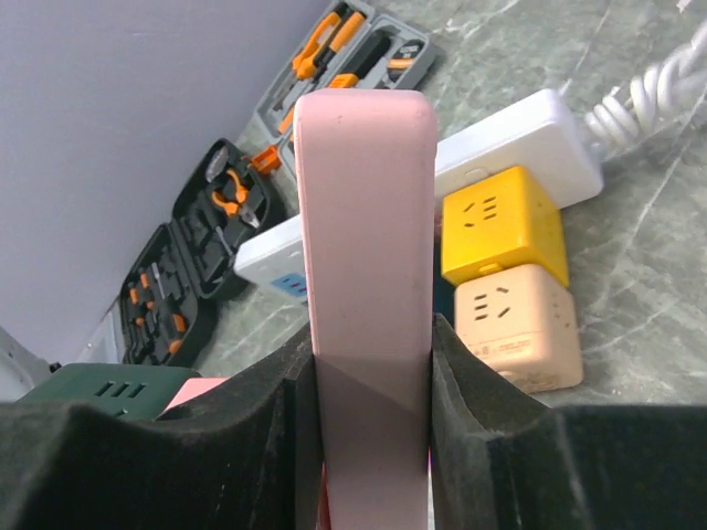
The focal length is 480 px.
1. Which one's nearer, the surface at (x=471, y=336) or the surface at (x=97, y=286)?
the surface at (x=471, y=336)
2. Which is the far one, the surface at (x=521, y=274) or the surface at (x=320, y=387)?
the surface at (x=521, y=274)
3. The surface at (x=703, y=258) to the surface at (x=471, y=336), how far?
5 inches
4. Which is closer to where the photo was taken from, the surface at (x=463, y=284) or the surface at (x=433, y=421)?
the surface at (x=433, y=421)
